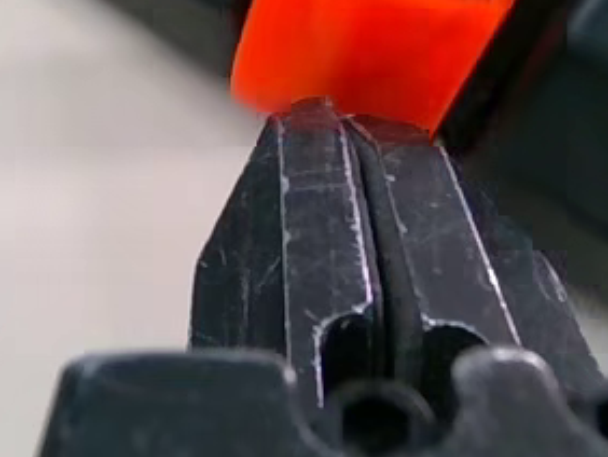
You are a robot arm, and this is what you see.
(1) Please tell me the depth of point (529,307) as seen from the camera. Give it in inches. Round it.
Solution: 3 in.
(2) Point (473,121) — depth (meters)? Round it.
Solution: 0.13 m.
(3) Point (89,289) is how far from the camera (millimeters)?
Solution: 163 mm.
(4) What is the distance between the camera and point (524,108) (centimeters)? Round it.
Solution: 11 cm.
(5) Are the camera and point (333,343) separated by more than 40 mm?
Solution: Yes.
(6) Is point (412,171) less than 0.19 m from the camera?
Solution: Yes.
